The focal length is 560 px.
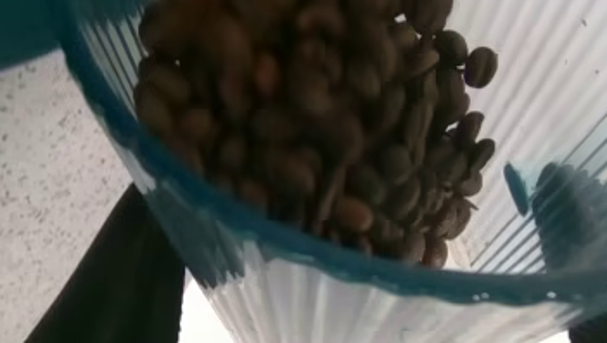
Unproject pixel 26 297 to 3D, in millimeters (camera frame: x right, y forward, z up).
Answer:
(-166, 338, -76)

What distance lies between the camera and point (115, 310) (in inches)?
3.24

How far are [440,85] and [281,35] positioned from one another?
39 mm

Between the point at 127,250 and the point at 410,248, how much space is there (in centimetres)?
5.3

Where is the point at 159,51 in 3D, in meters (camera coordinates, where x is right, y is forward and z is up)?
(-0.025, 0.101, 0.021)

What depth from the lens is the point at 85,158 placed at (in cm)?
29.4

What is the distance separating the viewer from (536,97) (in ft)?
0.405

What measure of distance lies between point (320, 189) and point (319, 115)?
0.014 meters

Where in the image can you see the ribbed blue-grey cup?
(498, 217)

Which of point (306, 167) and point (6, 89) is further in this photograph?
point (6, 89)

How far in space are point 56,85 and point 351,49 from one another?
0.180 meters

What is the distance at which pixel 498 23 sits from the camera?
12.6cm

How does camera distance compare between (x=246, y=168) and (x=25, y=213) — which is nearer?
(x=246, y=168)

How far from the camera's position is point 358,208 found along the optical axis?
10.4 centimetres

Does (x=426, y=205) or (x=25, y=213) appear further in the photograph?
(x=25, y=213)

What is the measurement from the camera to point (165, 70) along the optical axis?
99 mm

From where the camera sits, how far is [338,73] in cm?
10.5

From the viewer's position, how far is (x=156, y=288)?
0.090 metres
